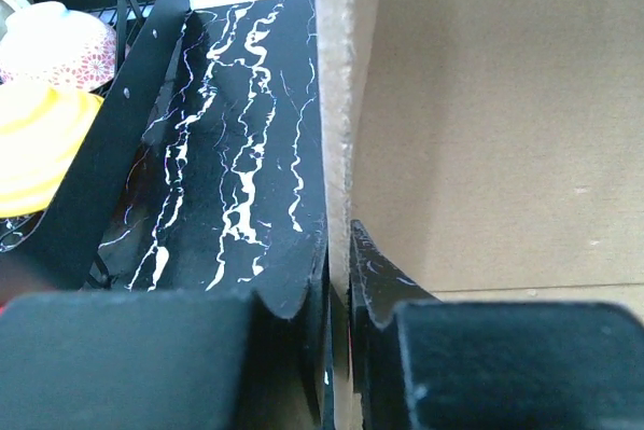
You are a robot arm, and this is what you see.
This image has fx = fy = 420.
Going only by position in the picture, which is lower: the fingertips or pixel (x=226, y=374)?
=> pixel (x=226, y=374)
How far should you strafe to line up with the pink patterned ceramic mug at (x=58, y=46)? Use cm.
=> 24.4 to the left
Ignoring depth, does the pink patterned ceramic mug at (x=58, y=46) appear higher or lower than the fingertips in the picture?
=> higher
